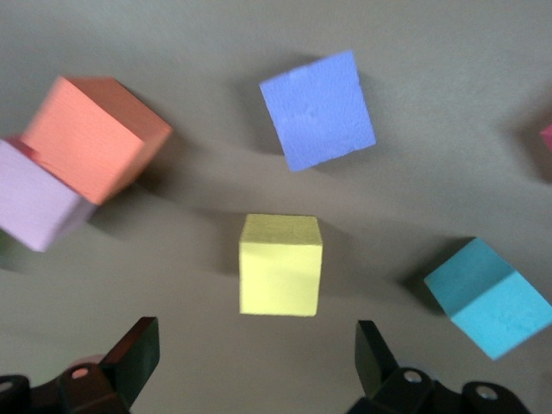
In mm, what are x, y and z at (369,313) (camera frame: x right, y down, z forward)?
(90, 102, 331)

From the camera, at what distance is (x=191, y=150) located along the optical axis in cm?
27.8

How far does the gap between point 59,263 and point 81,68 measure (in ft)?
0.597

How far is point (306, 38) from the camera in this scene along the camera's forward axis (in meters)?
0.247

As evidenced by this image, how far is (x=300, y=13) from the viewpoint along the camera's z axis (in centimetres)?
24.1

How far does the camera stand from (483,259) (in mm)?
278

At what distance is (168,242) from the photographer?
12.14 inches

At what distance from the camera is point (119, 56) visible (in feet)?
0.832

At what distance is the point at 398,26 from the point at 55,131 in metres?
0.248

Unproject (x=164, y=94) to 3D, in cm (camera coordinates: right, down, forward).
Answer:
(-9.0, -9.2, 26.3)

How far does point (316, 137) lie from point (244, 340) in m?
0.232

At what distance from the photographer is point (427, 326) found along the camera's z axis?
33.5 cm

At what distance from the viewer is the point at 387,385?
101 mm

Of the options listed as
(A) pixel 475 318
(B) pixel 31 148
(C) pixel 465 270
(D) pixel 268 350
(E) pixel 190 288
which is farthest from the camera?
(D) pixel 268 350

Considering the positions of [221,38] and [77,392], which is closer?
[77,392]

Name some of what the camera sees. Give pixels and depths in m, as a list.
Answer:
- yellow block (279,264): 0.242 m
- orange block (95,139): 0.214 m
- cyan block (487,297): 0.254 m
- purple block (36,197): 0.227 m

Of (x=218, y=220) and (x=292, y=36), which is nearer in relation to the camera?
(x=292, y=36)

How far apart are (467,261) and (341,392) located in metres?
0.200
